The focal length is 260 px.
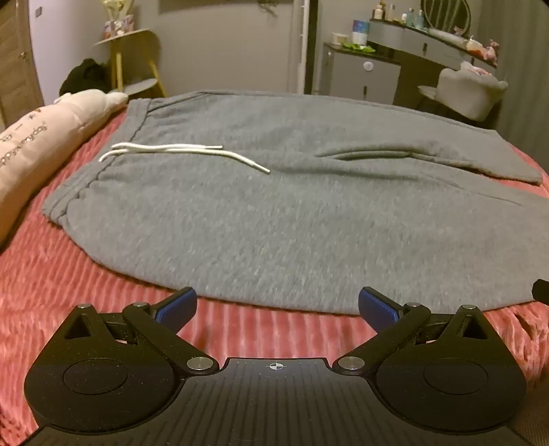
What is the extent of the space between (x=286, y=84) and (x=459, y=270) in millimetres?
1870

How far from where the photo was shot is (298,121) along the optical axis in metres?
0.445

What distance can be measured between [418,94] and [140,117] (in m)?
1.667

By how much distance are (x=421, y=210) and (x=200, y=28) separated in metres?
1.929

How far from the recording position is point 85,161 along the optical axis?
34.7 cm

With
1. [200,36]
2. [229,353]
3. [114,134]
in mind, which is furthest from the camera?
[200,36]

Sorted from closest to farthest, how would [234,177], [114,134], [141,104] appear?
[234,177] < [114,134] < [141,104]

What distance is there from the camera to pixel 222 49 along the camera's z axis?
1529 mm

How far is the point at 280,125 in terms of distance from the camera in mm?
429

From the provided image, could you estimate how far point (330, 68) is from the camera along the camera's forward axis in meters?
1.291

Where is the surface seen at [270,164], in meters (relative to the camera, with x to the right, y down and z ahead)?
(-0.008, -0.079, 0.330)

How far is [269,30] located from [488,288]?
1.918m

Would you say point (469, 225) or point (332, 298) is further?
point (469, 225)

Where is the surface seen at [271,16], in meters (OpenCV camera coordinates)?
(-0.035, -1.455, 1.359)

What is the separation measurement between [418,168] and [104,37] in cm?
203.1

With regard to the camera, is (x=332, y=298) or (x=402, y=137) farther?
(x=402, y=137)

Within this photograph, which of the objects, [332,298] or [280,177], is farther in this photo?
[280,177]

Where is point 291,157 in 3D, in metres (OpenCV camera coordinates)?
(0.020, -0.092, 0.341)

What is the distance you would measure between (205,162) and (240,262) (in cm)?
17.4

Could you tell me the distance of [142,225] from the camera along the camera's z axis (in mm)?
245

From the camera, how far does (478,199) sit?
31.2 cm

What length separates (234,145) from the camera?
1.211ft

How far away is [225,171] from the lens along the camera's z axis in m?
0.317
